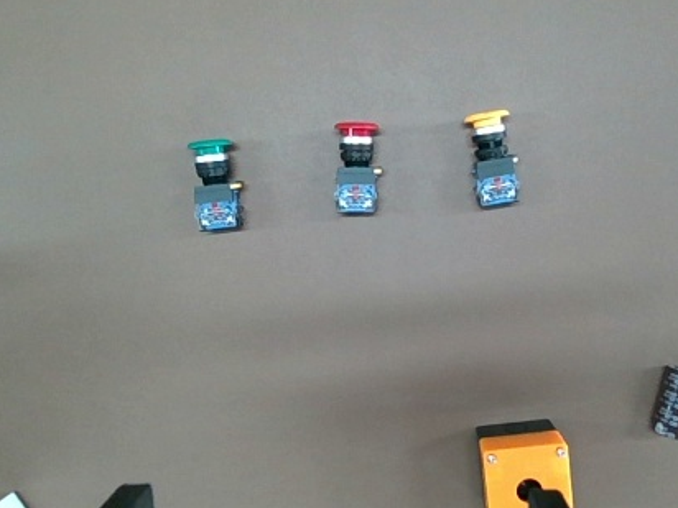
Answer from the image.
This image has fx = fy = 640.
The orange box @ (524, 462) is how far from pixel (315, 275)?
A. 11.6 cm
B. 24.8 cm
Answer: B
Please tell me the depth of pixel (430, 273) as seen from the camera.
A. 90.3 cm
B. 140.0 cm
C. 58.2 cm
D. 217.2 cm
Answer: C
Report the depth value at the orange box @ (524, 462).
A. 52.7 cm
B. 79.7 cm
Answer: A
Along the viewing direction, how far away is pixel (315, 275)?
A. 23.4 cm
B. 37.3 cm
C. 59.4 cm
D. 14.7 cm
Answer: C
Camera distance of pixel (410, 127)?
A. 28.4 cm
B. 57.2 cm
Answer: B
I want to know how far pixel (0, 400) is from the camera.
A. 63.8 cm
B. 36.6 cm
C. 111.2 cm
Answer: A
